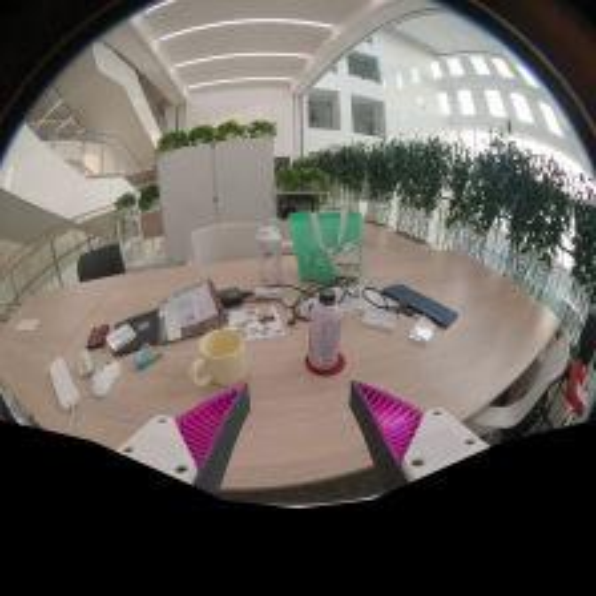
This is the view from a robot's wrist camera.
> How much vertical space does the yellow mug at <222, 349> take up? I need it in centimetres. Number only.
8
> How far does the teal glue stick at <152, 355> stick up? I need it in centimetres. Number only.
2
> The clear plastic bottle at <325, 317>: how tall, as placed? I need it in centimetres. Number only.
16
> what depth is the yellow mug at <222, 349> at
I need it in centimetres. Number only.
49
